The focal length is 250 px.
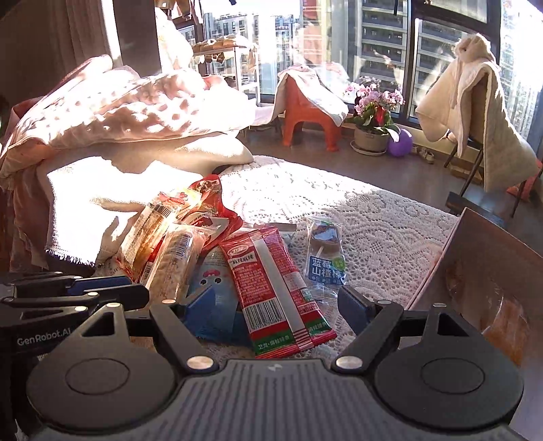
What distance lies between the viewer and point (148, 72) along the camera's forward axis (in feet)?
2.293

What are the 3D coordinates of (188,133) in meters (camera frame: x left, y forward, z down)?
(0.103, 0.275, -0.115)

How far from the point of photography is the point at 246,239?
0.831 ft

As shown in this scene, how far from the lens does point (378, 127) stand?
151.4 cm

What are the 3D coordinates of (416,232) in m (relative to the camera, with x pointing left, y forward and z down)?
(-0.179, 0.285, 0.004)

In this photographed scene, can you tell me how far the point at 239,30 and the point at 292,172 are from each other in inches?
103.57

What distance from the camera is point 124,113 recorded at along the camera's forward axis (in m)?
0.224

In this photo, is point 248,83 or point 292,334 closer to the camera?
point 292,334

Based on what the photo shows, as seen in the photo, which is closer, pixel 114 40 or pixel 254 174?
pixel 254 174

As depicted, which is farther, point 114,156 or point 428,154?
point 428,154

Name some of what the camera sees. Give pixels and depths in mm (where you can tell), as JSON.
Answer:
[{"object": "orange stool", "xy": [305, 115], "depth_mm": 1549}, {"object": "white lace cloth", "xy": [373, 217]}, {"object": "flower pot", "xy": [373, 119], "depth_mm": 1508}, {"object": "draped chair", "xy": [482, 112]}, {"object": "clear blueberry hawthorn packet", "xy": [326, 254]}, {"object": "pink cardboard box", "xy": [482, 271], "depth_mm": 213}]

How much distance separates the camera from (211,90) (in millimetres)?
300

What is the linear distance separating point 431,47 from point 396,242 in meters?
2.015

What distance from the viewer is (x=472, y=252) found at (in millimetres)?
225

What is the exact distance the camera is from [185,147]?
31.4 centimetres

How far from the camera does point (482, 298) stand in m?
0.198

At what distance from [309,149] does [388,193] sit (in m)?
1.455

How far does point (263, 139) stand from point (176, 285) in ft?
5.881
